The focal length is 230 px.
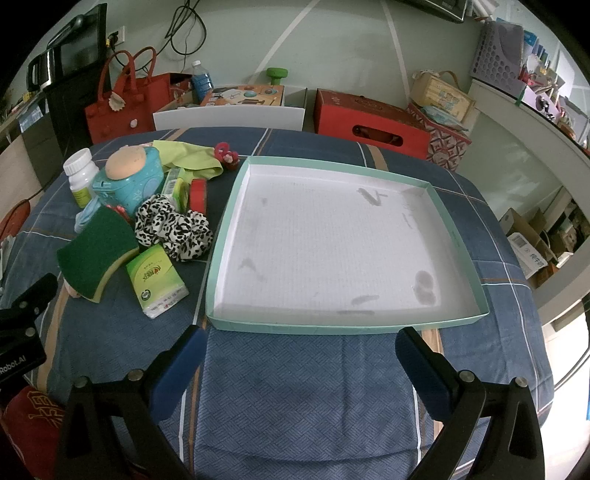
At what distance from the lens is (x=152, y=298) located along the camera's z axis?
0.166m

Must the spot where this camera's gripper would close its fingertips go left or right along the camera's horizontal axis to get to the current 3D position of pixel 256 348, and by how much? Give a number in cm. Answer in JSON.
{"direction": "left", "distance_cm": 3.6}

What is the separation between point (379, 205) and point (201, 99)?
2.342 feet

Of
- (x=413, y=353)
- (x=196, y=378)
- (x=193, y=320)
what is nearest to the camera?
(x=413, y=353)

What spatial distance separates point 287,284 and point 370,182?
0.702 ft

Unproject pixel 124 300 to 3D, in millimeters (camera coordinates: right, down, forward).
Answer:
(-178, 41, 180)

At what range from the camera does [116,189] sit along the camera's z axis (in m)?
0.172

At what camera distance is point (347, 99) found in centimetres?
54.9

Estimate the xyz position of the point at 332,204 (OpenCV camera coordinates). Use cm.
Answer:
(4.4, -7.2, 28.7)

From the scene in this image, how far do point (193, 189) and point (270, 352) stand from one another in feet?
0.586

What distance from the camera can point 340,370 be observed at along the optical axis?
0.173m

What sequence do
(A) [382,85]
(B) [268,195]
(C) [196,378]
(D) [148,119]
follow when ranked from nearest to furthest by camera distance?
1. (C) [196,378]
2. (B) [268,195]
3. (D) [148,119]
4. (A) [382,85]

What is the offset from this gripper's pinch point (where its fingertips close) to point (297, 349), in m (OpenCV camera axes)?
(-0.002, 0.038, 0.051)

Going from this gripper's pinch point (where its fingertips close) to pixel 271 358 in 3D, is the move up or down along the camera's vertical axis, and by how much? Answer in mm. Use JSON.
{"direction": "down", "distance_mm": 44}

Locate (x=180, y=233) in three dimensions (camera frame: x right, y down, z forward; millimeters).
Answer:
(-113, -25, 195)

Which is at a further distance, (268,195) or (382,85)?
(382,85)

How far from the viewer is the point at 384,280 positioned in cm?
22.8

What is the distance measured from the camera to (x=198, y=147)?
303mm

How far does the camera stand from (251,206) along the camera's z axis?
26.8 cm

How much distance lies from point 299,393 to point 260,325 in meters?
0.064

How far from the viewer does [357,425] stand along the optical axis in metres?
0.144

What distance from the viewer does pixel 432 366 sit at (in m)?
0.068

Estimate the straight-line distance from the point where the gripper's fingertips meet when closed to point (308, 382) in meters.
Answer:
0.072

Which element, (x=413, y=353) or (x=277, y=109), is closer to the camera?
(x=413, y=353)

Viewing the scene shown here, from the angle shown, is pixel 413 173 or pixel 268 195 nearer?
pixel 268 195

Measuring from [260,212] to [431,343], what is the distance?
24.0 centimetres

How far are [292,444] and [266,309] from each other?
0.120m
